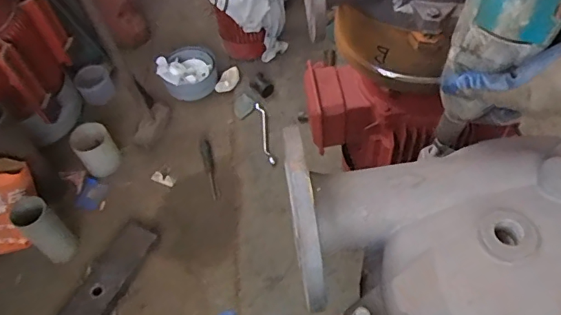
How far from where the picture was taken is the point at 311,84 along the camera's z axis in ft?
3.28

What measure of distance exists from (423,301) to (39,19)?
1.35 metres

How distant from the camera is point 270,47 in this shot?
1.54 meters

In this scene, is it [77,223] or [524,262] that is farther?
[77,223]

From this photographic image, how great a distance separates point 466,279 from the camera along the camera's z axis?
0.38 m

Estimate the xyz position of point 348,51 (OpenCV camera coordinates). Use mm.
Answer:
(121, -191, 840)

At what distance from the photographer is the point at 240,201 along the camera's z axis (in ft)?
4.27

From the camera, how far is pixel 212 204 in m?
1.30

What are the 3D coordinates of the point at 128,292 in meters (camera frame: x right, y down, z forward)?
(-0.381, 0.339, 1.173)

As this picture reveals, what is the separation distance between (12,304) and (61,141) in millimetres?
493

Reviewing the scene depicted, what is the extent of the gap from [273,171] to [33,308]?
71.4cm

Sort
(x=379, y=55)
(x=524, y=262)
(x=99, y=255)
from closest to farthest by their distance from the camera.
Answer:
(x=524, y=262), (x=379, y=55), (x=99, y=255)

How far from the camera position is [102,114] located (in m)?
1.50

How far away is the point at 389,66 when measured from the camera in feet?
2.57

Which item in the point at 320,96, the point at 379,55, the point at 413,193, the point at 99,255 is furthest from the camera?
the point at 99,255

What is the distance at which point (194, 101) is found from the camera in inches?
60.05

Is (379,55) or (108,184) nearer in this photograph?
(379,55)

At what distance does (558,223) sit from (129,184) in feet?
3.92

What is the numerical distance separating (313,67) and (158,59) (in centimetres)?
63.2

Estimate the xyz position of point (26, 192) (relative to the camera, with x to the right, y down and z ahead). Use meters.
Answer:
(-0.634, 0.086, 1.170)

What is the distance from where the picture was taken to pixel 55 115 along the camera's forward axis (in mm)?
1332

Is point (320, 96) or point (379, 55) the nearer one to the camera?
point (379, 55)

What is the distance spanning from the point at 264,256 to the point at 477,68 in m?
0.91
